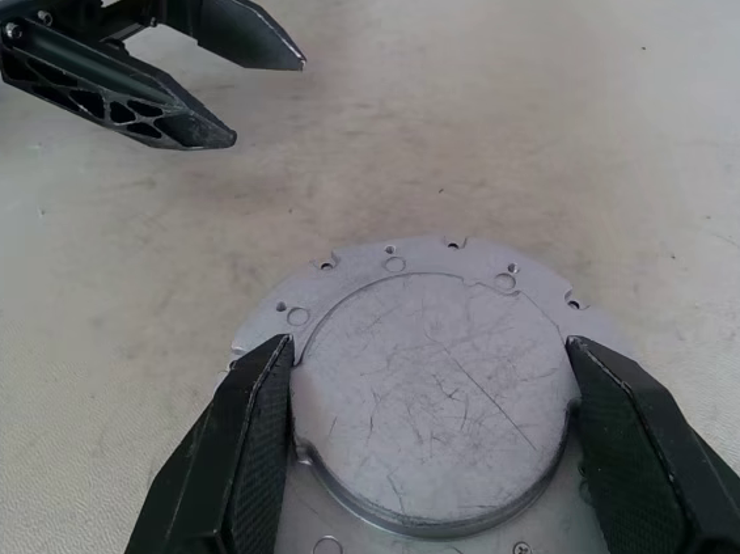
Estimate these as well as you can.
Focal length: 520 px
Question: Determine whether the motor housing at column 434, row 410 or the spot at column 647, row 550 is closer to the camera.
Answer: The spot at column 647, row 550 is nearer the lens.

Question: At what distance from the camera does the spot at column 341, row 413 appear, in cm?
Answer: Maybe 9.6cm.

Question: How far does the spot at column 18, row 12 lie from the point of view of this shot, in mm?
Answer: That's 149mm.

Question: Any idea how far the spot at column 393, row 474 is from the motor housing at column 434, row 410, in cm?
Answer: Straight line: 1.4cm.

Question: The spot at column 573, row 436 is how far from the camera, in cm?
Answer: It's roughly 9.6cm from the lens.

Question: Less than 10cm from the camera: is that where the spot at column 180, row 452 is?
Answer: yes

